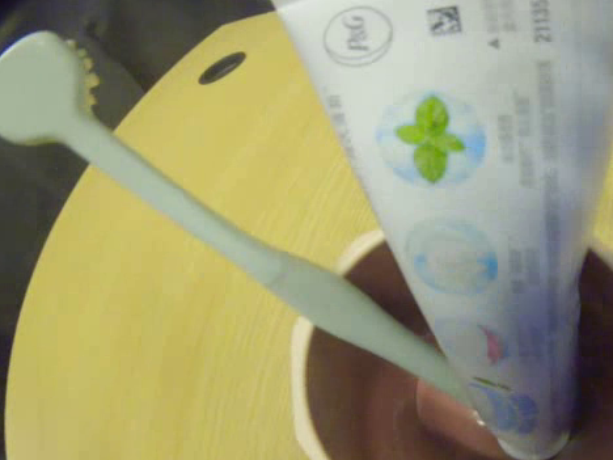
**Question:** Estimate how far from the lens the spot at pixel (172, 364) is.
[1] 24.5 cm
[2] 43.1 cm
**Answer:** 1

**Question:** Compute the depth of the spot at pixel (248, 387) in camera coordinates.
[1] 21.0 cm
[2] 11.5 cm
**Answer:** 1

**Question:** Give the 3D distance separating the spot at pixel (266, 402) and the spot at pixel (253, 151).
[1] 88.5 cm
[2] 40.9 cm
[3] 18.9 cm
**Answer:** 3

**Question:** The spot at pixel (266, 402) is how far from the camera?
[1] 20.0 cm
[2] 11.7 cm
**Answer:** 1

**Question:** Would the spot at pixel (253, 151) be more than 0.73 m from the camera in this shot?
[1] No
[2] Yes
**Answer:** 1

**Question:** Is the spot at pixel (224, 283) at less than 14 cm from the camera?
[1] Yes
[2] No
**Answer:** 2

